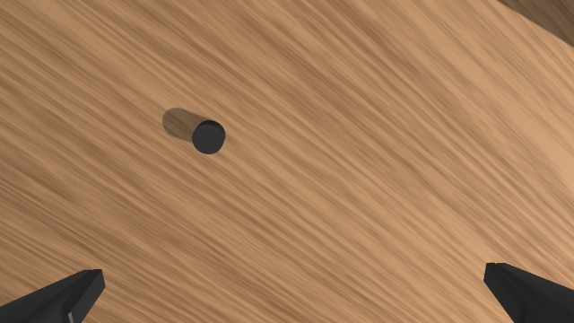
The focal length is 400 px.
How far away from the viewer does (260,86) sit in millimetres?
352

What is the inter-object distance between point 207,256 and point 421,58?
10.99 inches

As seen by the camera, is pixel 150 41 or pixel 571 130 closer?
pixel 150 41

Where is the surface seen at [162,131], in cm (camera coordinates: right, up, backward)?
(-11.3, 2.7, -36.4)

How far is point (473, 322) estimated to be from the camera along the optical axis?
1.470 ft

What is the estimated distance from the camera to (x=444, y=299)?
1.431 ft

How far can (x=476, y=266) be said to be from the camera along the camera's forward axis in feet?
1.39

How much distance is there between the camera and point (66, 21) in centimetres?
33.0

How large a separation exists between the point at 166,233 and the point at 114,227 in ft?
0.17

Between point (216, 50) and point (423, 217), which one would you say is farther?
point (423, 217)

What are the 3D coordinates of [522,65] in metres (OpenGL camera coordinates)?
(0.206, 0.084, -0.350)

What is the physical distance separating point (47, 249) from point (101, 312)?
3.53 inches

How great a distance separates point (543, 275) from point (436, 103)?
0.23 m

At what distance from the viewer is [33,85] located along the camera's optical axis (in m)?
0.35

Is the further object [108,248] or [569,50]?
[108,248]

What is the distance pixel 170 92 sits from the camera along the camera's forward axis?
35.2 centimetres

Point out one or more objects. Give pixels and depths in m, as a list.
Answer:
- cap (208, 136): 0.351 m

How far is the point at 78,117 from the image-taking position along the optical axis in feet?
1.18
